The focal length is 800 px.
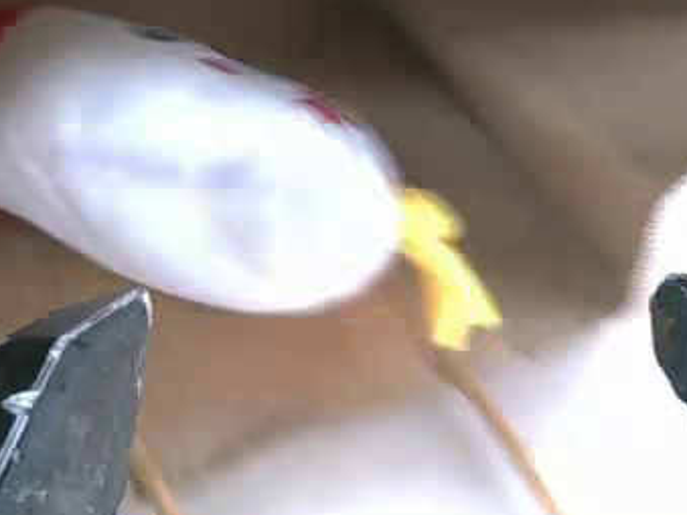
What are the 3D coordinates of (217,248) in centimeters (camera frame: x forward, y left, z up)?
(14.4, 2.3, 0.2)

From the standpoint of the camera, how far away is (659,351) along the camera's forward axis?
4.10 inches

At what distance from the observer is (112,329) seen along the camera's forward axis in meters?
0.087

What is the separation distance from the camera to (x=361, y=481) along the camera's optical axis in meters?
0.159

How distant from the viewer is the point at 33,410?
6.6 cm

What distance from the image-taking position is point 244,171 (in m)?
0.141

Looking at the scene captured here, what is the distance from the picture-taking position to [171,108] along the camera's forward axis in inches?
5.68

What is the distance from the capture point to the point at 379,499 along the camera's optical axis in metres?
0.158

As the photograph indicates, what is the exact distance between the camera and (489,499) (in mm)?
166

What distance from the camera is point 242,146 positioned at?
14.1 cm
